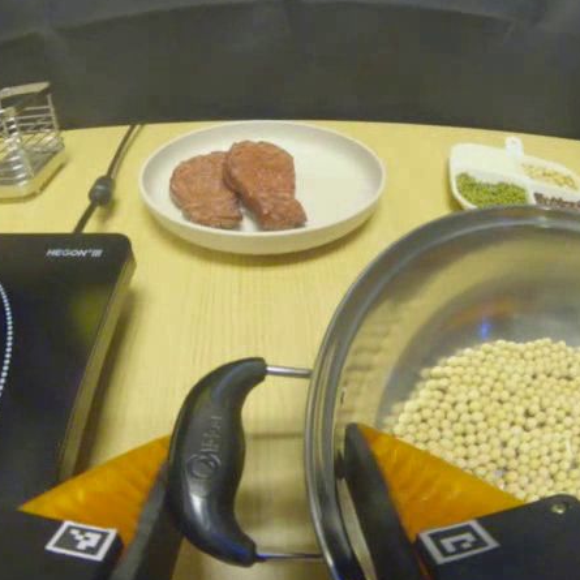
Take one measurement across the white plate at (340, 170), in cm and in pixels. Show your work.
Real size ~ 21.2 cm
Opposite edges: (141, 188), (382, 188)
Size in pixels = 382 - 141 = 241 px
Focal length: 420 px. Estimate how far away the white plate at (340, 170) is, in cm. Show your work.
Depth = focal length * real size / size in pixels = 420 * 21.2 / 241 = 36.9 cm
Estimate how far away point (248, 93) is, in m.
0.525
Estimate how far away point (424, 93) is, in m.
0.519
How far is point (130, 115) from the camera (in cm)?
54.0
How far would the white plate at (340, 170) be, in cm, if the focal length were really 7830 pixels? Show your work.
Depth = focal length * real size / size in pixels = 7830 * 21.2 / 241 = 688.8 cm
